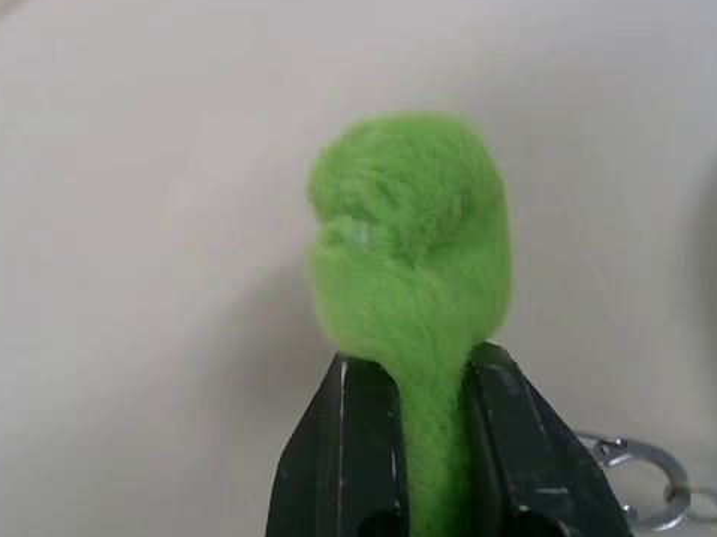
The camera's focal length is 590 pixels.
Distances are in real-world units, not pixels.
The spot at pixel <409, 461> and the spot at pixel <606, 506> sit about 23 millimetres from each other.
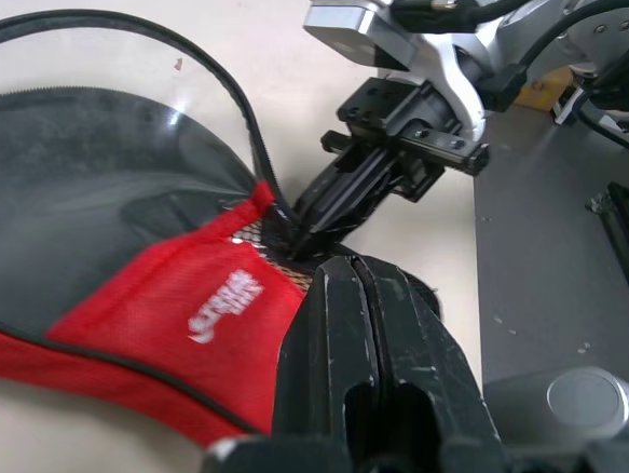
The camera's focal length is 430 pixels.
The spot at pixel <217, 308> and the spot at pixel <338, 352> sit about 115 millimetres from each other.
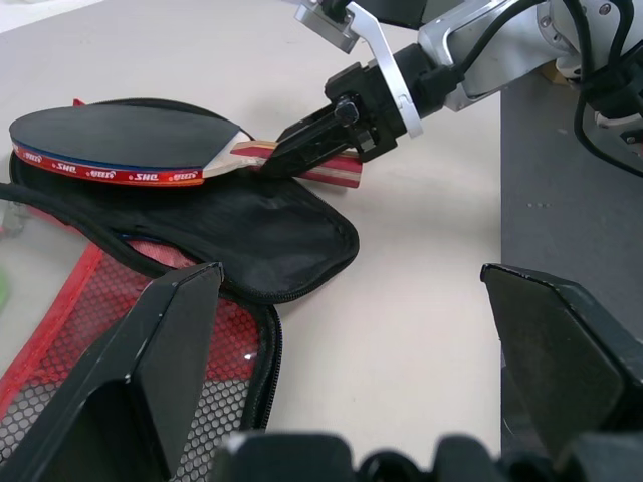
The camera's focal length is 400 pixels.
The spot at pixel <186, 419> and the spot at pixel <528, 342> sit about 71 millimetres from each other.
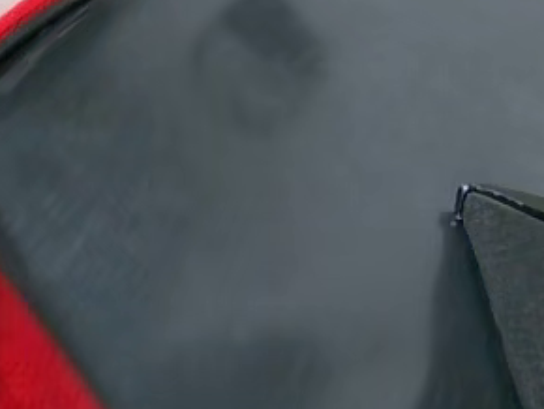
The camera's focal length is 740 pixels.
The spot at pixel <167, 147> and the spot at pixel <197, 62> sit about 15 millimetres from each other.
